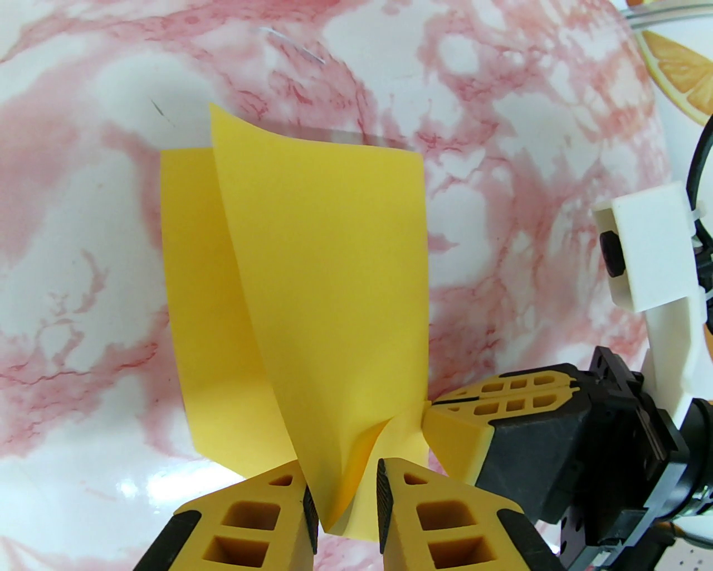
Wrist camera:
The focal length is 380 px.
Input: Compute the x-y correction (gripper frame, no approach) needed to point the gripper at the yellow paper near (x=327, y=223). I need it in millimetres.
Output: right by 2 mm and up by 48 mm
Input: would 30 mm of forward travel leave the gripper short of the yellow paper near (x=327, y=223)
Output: yes
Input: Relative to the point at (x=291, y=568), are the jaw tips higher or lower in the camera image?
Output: higher
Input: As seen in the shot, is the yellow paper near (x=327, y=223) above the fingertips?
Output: yes
